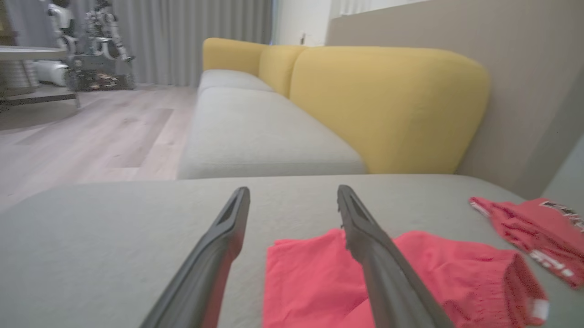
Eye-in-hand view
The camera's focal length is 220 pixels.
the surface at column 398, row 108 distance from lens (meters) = 0.65
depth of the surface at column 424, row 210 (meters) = 0.39
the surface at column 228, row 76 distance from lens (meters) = 2.00
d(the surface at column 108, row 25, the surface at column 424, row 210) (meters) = 3.51
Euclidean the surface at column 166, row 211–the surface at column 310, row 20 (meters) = 2.19
